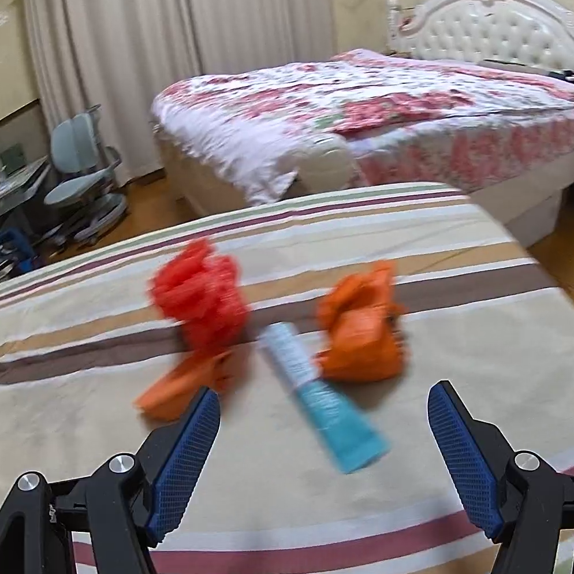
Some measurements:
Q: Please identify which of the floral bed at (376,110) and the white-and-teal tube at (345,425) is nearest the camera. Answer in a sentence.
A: Between the floral bed at (376,110) and the white-and-teal tube at (345,425), the one more in the foreground is the white-and-teal tube.
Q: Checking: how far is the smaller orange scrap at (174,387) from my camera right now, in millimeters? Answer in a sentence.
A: The smaller orange scrap at (174,387) appears at a camera distance of 169 millimeters.
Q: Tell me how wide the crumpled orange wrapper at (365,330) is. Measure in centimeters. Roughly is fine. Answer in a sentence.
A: For the crumpled orange wrapper at (365,330), the width is 4 centimeters.
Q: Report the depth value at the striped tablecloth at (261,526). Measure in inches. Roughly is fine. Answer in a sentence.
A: The striped tablecloth at (261,526) is at a depth of 5 inches.
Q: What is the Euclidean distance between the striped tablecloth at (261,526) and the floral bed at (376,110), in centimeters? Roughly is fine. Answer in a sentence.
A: distance from the striped tablecloth at (261,526) to the floral bed at (376,110) is roughly 73 centimeters
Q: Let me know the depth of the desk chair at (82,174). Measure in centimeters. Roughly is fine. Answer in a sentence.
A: From the viewpoint of this photo, the desk chair at (82,174) is 190 centimeters away.
